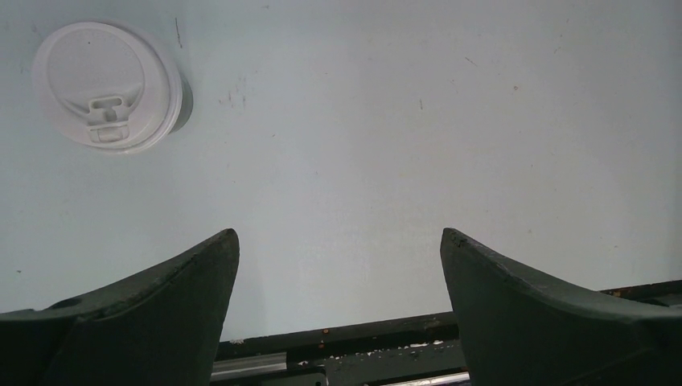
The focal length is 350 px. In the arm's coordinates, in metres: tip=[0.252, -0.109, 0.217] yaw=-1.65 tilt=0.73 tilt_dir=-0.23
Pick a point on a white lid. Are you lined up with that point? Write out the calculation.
White lid: pixel (107, 84)
Going straight down, the gripper lands at: (315, 179)
Error right in the picture ≈ -0.140 m
Error up in the picture ≈ 0.079 m
Picture right, in the arm's axes = (cos(yaw), sin(yaw)) = (cos(-1.65), sin(-1.65)) = (-0.079, -0.997)
Picture up, in the arm's axes = (-sin(yaw), cos(yaw)) = (0.997, -0.079)
Move = error right × picture right + error up × picture up = -0.140 × (-0.079, -0.997) + 0.079 × (0.997, -0.079) = (0.090, 0.133) m
Goal = tip + move = (0.252, -0.109) + (0.090, 0.133) = (0.342, 0.024) m
Distance to move = √(0.090² + 0.133²) = 0.161 m
Lined up (within 0.02 m)? 0.161 ≥ 0.02, so no
